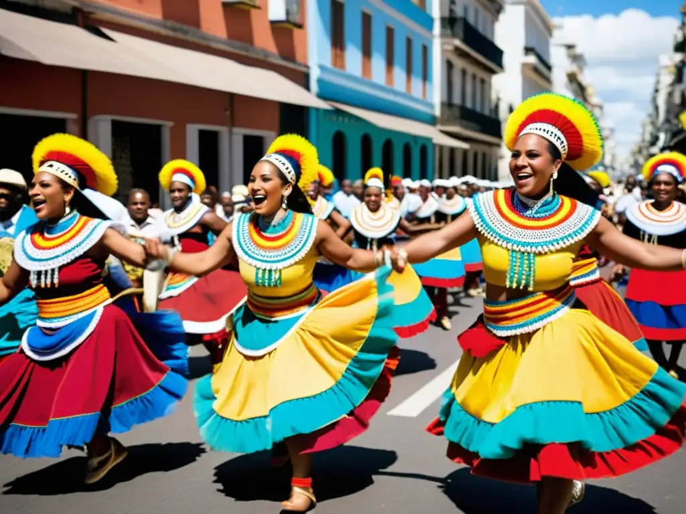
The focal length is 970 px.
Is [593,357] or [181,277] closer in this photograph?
[593,357]

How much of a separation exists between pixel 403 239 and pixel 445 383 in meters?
5.99

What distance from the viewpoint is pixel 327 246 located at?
518 cm

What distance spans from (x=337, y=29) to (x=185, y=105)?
8.94m

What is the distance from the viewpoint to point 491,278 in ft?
14.9

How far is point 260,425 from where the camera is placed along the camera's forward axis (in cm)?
493

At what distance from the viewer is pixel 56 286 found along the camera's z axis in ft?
17.4

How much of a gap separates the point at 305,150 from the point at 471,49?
129 feet

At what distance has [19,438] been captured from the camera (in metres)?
5.19

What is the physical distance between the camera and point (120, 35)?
16.2 m

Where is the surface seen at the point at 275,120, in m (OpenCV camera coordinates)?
(-1.59, -3.23, 22.88)

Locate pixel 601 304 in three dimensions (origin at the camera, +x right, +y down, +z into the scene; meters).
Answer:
(1.86, 0.35, 6.96)

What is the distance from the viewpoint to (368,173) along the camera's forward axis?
12.6 m

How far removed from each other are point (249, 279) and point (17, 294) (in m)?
1.51

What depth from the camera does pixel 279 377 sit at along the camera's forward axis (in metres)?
4.96

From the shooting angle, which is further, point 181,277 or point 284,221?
point 181,277

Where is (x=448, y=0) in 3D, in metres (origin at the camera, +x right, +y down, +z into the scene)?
(4.43, -10.79, 40.59)

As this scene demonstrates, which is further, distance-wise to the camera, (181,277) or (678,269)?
(181,277)

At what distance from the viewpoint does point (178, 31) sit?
18.2 meters

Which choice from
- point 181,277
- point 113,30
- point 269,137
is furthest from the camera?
point 269,137

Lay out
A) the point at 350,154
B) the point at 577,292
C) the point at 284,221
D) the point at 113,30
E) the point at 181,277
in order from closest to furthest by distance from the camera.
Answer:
the point at 284,221, the point at 577,292, the point at 181,277, the point at 113,30, the point at 350,154

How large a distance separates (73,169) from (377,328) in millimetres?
1965

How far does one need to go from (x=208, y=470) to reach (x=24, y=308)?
4.79 ft
